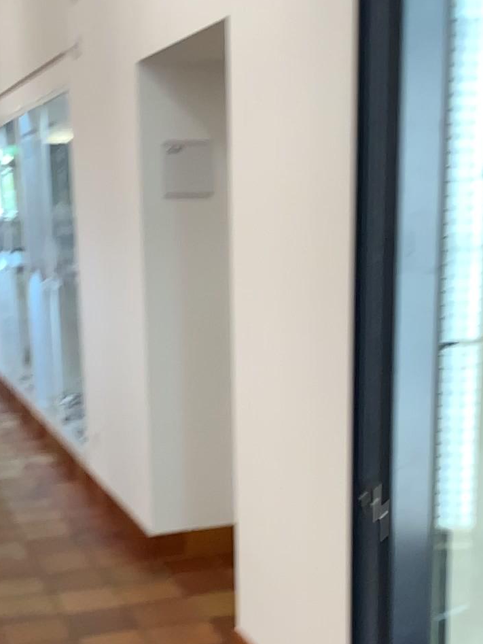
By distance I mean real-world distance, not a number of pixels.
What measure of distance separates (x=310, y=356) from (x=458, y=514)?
0.90 meters

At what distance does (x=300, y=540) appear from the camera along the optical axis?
2.98 m

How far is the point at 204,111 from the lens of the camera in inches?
182

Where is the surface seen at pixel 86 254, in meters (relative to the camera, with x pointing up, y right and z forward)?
(0.30, -0.70, 4.91)

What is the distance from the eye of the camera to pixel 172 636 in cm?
395

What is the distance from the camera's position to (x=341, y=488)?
8.98 ft

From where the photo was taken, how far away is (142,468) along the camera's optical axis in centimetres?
470

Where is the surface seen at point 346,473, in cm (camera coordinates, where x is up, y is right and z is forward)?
(-22, 15, 157)

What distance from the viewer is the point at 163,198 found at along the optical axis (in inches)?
182

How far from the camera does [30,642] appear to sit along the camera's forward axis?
389cm

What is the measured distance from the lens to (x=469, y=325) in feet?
6.78

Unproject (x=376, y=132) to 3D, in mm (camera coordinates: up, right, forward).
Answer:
(245, 176, 1454)

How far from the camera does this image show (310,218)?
2931 mm
